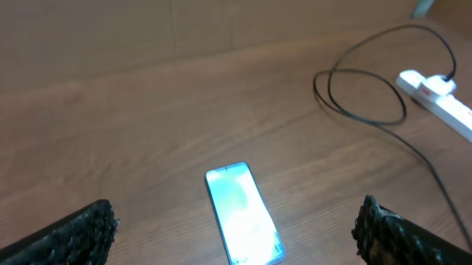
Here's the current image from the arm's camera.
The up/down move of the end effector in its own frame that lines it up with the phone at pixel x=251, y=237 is 0.230 meters down.
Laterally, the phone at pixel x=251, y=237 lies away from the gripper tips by 0.015 meters right.
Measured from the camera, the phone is 0.359 meters away.
